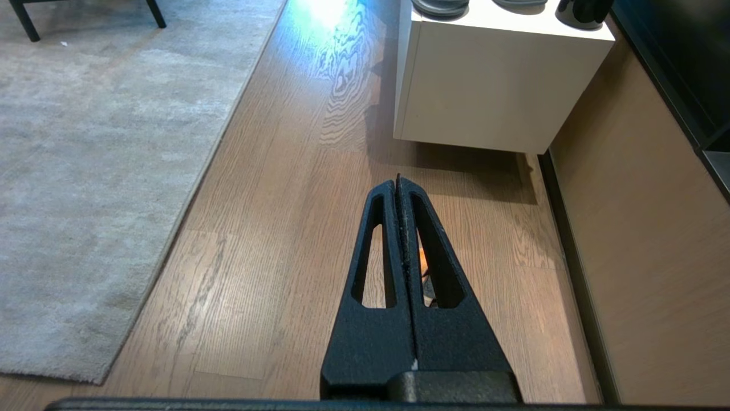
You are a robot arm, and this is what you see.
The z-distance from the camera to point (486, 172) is 1.022 meters.
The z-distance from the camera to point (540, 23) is 0.712 meters.
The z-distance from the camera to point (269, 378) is 0.669 meters.
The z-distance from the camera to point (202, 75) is 1.192 meters.
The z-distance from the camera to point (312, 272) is 0.801 meters.
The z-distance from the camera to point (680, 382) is 0.534 meters.
